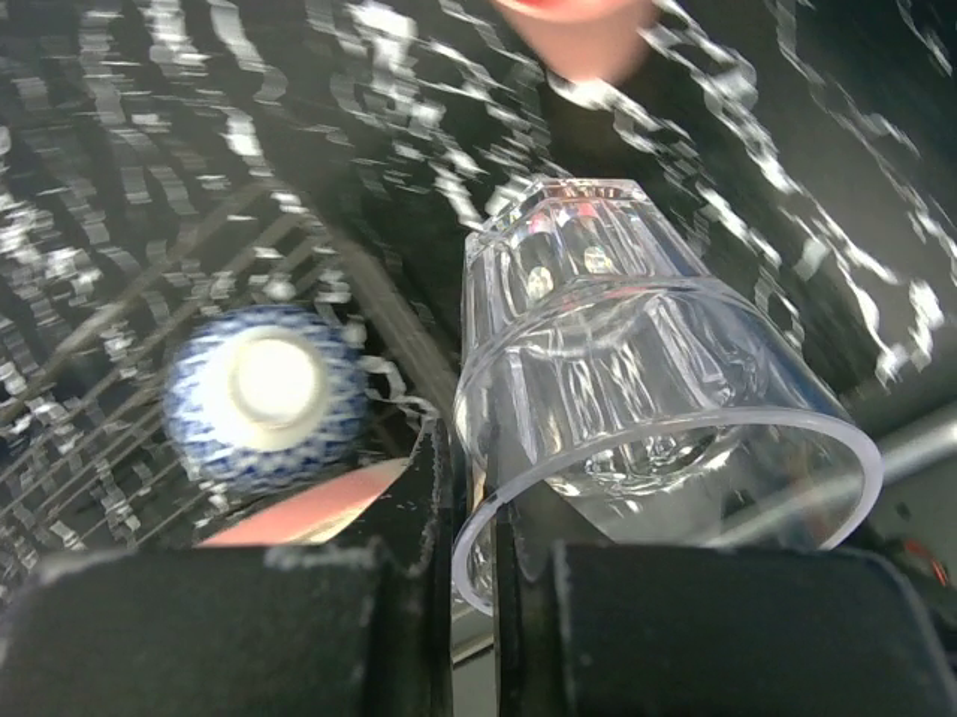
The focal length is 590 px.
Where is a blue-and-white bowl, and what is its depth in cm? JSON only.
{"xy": [263, 402], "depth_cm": 30.5}
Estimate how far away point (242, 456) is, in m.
0.31
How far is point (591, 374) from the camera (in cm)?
9.5
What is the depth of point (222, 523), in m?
0.46
